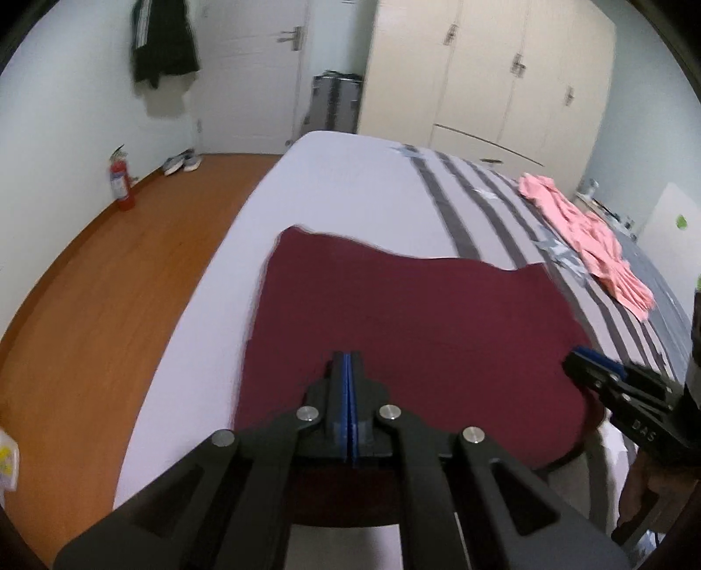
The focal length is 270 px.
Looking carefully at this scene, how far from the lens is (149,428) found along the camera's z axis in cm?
12.8

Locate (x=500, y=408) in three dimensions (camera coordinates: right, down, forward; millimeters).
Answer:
(94, 73, 129)

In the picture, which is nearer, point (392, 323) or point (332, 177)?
point (392, 323)

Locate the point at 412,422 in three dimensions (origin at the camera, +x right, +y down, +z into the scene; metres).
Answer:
(0.020, 0.039, 0.069)

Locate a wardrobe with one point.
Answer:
[504, 75]

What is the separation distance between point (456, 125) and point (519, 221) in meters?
1.030

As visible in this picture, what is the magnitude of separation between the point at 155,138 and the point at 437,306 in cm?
200.8

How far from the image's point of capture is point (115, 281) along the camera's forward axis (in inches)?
31.10

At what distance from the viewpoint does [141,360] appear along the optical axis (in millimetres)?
619

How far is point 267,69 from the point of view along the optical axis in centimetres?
135.1

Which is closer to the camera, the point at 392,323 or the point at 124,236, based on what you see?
the point at 392,323

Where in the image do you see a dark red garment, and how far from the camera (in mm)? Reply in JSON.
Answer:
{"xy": [416, 316], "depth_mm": 167}

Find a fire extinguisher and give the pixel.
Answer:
(122,180)

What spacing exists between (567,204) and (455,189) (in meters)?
0.465

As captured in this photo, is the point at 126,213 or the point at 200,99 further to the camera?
the point at 200,99

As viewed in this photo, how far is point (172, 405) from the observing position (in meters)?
0.146

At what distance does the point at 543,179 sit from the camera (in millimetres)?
589

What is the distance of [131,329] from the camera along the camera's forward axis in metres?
0.675

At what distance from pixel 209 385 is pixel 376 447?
0.147 m

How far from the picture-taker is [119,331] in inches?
25.95
